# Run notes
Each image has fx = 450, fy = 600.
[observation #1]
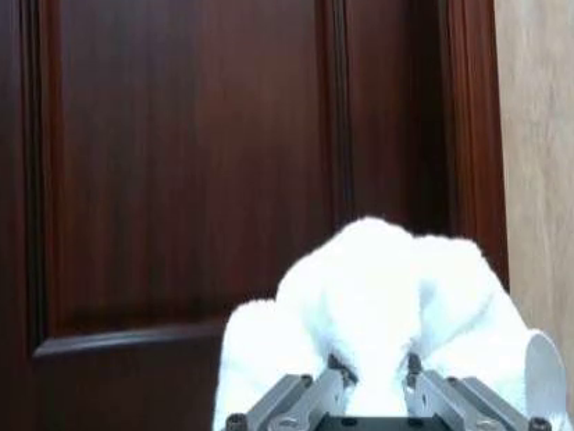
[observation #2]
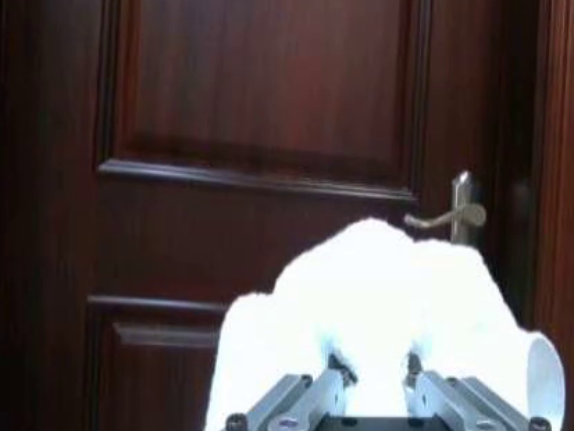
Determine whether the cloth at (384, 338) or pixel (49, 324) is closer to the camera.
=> the cloth at (384, 338)
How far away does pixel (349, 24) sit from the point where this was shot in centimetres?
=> about 65.1 cm
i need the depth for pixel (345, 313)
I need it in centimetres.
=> about 19.0 cm
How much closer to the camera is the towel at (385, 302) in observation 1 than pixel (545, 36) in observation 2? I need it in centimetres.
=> 35.7 cm
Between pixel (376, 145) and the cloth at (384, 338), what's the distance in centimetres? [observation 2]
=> about 49.0 cm
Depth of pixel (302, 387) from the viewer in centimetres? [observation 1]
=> about 16.4 cm
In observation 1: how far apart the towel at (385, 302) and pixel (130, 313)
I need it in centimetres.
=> about 55.3 cm
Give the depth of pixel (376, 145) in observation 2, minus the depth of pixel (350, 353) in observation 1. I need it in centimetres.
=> 46.8 cm
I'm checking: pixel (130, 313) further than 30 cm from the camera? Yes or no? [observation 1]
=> yes
